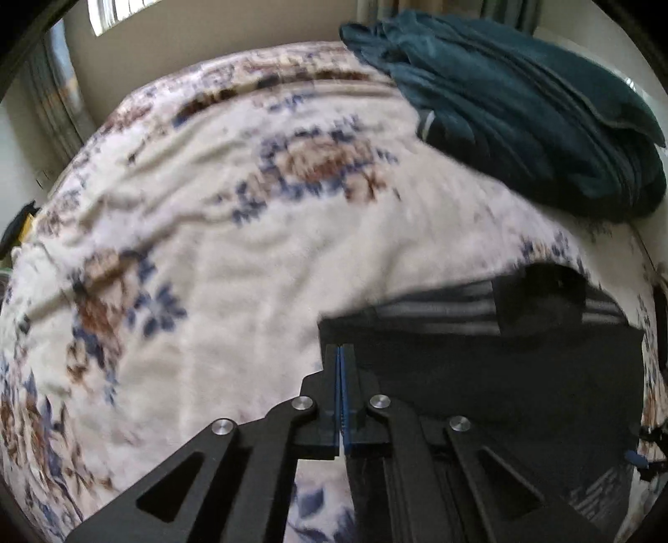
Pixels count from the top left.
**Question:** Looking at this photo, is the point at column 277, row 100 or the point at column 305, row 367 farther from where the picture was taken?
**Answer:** The point at column 277, row 100 is deeper.

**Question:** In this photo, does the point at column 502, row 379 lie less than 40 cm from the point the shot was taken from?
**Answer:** yes

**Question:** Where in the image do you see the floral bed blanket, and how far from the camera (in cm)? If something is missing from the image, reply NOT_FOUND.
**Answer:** column 208, row 250, 24 cm

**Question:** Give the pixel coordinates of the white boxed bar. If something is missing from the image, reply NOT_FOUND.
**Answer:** NOT_FOUND

